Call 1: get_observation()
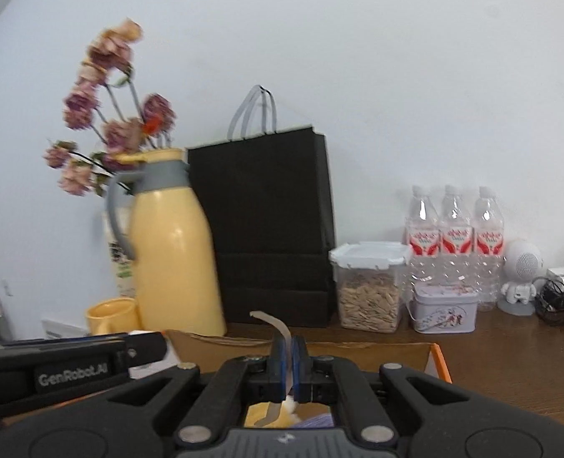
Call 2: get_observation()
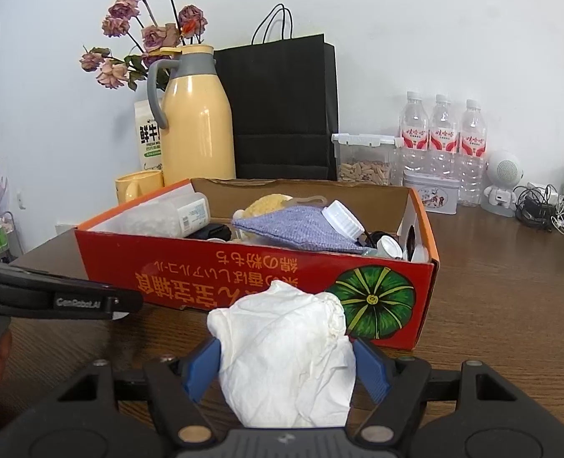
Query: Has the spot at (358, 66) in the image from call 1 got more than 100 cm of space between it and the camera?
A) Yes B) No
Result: B
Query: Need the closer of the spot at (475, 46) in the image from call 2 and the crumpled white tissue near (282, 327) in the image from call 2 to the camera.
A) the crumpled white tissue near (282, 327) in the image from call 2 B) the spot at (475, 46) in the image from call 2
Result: A
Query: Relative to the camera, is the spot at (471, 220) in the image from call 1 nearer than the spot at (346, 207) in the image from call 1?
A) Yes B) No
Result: A
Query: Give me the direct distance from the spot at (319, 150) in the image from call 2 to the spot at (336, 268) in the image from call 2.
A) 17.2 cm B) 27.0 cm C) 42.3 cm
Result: C
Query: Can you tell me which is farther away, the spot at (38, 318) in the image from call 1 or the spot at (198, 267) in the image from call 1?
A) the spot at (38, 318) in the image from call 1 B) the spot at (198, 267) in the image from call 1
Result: A
